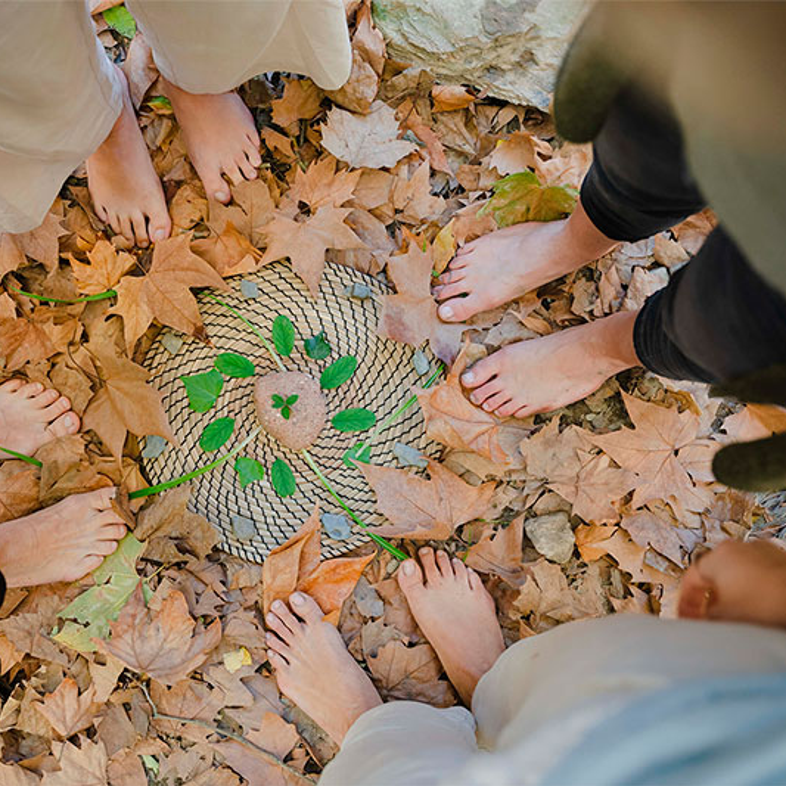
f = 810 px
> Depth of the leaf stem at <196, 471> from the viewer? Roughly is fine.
approximately 94 cm
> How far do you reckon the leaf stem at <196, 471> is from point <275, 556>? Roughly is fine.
approximately 13 cm
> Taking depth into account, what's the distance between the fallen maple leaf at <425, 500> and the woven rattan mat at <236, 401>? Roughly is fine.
approximately 25 cm
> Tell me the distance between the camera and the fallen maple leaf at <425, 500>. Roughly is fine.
approximately 94 cm
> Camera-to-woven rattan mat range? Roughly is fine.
approximately 94 cm
